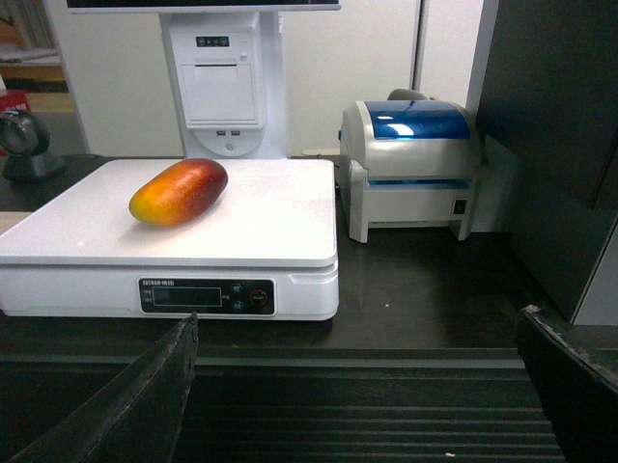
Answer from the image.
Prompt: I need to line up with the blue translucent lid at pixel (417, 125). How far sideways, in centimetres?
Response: Right: 11.2 cm.

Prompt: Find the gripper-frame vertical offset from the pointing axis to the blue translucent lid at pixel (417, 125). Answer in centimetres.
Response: Down: 5.4 cm.

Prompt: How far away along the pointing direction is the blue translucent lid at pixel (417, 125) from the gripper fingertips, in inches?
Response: Approx. 17.0 in.

